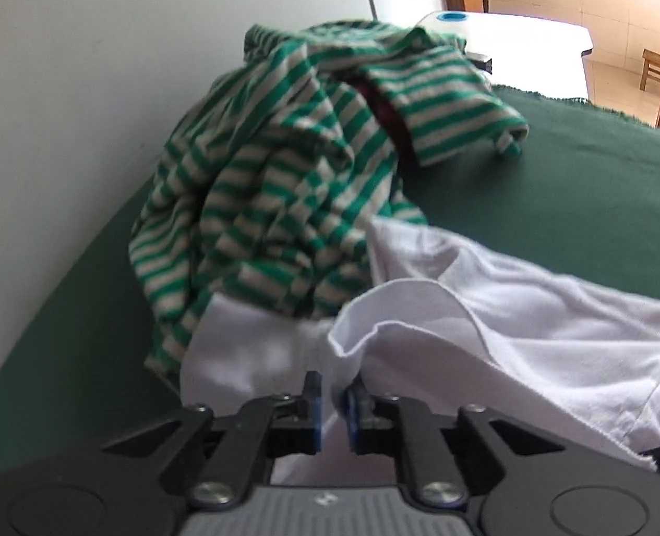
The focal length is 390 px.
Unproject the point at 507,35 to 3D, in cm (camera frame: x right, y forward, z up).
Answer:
(42.8, 73.7, 56.8)

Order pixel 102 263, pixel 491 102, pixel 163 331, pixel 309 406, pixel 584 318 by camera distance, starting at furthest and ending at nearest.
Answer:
pixel 102 263 → pixel 491 102 → pixel 163 331 → pixel 584 318 → pixel 309 406

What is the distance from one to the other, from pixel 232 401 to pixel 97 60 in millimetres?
385

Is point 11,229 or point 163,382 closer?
point 163,382

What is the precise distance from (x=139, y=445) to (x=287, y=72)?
25.7 cm

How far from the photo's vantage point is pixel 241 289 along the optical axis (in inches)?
8.98

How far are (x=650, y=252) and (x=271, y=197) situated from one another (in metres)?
0.269

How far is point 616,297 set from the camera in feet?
0.587

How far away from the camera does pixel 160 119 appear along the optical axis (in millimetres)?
418

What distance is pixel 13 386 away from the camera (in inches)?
10.96

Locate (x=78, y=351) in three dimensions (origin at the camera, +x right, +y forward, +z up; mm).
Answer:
(-224, 284, -71)

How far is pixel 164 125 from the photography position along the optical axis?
42.5 centimetres

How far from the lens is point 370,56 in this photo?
290 mm

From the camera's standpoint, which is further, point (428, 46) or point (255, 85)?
point (428, 46)

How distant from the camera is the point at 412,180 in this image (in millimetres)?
299

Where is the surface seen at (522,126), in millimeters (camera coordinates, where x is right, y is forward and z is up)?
(161, 282, 121)

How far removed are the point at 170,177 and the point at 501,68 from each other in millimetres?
652

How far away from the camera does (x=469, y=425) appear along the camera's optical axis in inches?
3.08

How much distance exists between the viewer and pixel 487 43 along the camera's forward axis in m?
0.713

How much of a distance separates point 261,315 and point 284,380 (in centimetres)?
4.3

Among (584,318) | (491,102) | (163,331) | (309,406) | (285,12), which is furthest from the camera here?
(285,12)

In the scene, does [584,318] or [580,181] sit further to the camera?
[580,181]

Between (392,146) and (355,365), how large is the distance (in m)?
0.196
